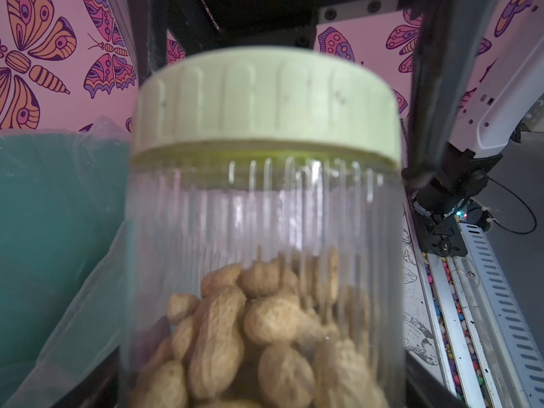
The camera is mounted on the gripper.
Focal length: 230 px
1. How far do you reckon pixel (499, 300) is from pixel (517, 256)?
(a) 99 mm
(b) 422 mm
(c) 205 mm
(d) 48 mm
(a)
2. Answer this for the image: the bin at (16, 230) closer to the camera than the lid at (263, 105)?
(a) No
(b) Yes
(a)
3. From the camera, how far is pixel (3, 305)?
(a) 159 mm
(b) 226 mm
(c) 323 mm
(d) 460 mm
(b)
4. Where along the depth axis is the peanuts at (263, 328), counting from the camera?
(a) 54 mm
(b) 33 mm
(a)
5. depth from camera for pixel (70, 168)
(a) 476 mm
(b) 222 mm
(b)
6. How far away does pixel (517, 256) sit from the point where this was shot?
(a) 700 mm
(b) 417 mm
(b)
